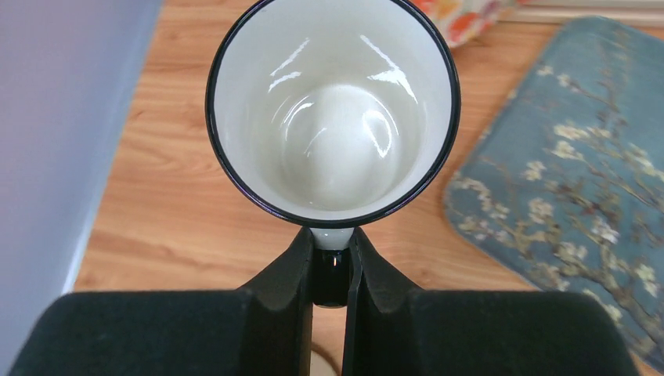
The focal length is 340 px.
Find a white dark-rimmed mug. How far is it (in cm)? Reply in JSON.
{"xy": [333, 97], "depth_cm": 14.3}
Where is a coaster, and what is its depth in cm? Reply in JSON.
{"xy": [554, 195], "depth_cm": 35.6}
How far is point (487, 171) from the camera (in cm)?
37.3
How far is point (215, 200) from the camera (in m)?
0.411
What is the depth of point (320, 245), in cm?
12.3
